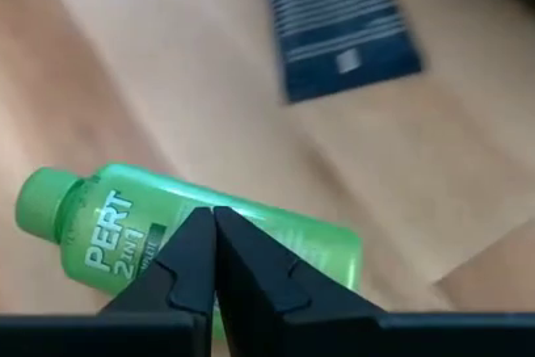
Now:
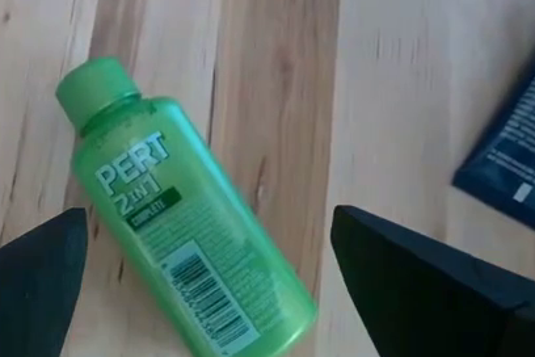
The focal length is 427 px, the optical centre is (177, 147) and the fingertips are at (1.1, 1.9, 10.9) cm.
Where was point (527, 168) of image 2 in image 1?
[329, 41]
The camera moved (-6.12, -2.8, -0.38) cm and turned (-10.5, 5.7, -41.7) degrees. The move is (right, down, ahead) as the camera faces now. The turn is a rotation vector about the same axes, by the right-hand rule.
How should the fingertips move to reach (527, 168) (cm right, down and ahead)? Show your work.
Same point in image 1: (329, 41)
Lens distortion: small
With the camera's turn undone = (329, 41) rotated by (10.5, -5.7, 41.7) degrees = (349, 83)
Disparity in x = 349 - 527 = -178 px
Pixels from centre = 349 - 177 = 172 px
Depth = (focal length * move right - pixels from centre * move ahead) / disparity = (427 * (-6.12) - 172 * (-0.38)) / (-178) = (-2613.24 - (-65.36)) / (-178) = -2547.88 / (-178) = 14.3 cm
Right of the camera: about 11.9 cm
Down from the camera: about 0.7 cm
Offset = (right, down, depth) - fingertips = (11.9, 0.7, 14.3) - (1.1, 1.9, 10.9) = (10.8, -1.2, 3.4) cm
Would the fingertips close on that exact spot? no
